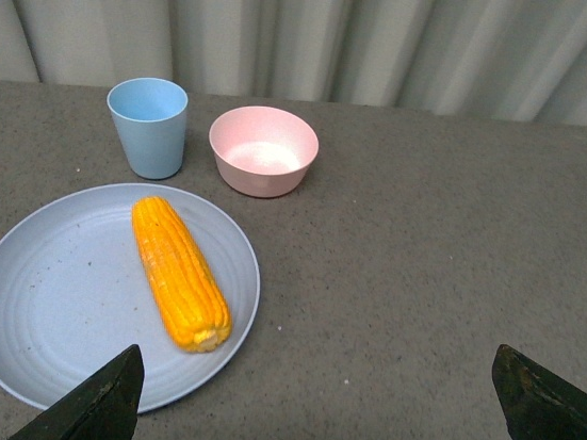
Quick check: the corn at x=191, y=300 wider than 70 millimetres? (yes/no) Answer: no
